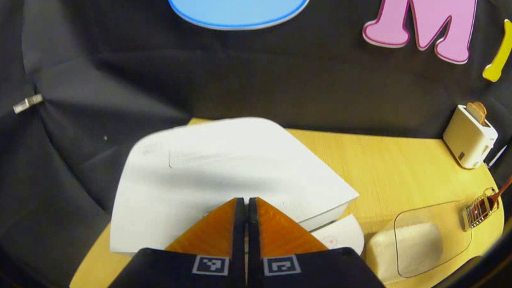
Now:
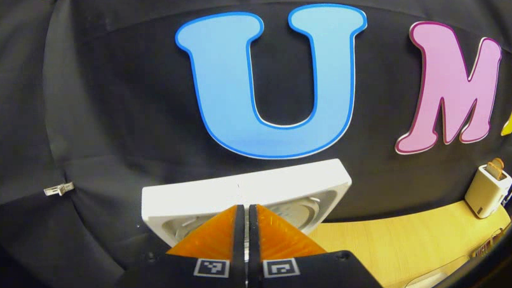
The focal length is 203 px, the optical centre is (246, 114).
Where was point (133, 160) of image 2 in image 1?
[102, 58]
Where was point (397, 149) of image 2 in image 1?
[365, 35]
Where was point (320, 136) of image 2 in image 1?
[280, 7]
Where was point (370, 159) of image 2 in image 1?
[334, 45]
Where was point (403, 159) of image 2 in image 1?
[373, 53]
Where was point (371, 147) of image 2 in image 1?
[337, 32]
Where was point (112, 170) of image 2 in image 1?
[82, 75]
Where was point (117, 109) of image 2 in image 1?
[90, 10]
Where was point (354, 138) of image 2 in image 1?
[318, 22]
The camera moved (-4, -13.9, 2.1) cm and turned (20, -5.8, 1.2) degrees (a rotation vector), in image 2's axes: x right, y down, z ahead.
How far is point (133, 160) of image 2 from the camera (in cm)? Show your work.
Same point in image 1: (102, 58)
Lens distortion: too large to triangulate
Depth ≈ 50.0 cm
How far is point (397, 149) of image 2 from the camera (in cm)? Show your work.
Same point in image 1: (365, 35)
Lens distortion: too large to triangulate
Depth ≈ 33.5 cm
